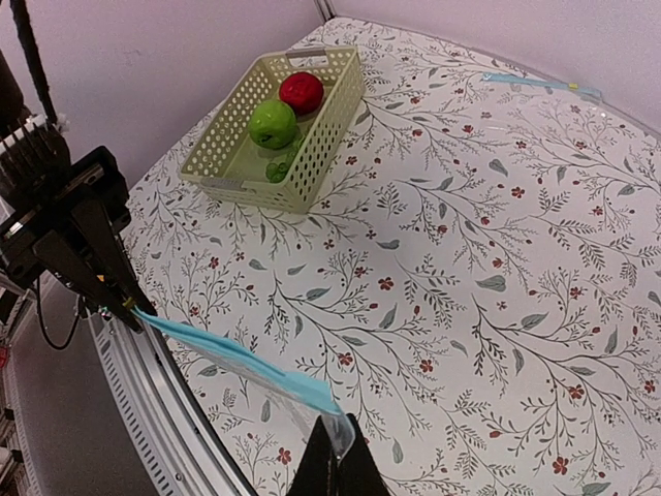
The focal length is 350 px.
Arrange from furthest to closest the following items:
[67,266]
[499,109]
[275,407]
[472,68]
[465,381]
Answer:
[472,68] > [499,109] > [275,407] > [465,381] > [67,266]

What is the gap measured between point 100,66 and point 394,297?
0.681 meters

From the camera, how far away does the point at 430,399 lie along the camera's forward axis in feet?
1.062

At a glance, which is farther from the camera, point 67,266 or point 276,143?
point 276,143

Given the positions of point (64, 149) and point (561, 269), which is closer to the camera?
point (64, 149)

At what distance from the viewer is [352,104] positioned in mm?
532

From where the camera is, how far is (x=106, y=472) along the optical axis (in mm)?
389

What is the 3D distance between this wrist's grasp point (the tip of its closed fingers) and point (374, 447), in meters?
0.274

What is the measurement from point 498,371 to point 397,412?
0.111 meters

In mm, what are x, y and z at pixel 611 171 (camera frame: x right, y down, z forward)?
(368, -100, 356)

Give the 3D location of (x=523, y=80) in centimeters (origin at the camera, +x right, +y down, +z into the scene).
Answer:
(30.9, -26.9, 47.0)

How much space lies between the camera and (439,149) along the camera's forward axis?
459 millimetres

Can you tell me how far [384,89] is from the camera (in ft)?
1.817

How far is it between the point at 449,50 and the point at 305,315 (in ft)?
1.727

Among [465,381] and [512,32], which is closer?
[465,381]

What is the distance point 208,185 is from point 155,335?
0.780 ft

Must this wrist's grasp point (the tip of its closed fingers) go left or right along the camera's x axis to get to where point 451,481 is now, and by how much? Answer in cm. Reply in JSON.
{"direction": "right", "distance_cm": 11.5}

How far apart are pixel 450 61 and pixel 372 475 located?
2.087 feet

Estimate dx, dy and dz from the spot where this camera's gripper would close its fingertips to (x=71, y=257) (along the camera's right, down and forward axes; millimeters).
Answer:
(-146, -46, 66)

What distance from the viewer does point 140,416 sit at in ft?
1.366

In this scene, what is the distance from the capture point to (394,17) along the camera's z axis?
0.640m

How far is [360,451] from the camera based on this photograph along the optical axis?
72mm

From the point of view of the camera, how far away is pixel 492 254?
1.214ft

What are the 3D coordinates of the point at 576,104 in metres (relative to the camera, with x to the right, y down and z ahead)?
(0.372, -0.215, 0.417)

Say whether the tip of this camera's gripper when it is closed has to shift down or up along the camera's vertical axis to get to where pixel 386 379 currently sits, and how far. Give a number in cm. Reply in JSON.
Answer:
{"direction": "down", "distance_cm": 8.6}

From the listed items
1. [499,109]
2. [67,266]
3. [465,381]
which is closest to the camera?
[67,266]

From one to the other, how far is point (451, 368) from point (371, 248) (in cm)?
17.0
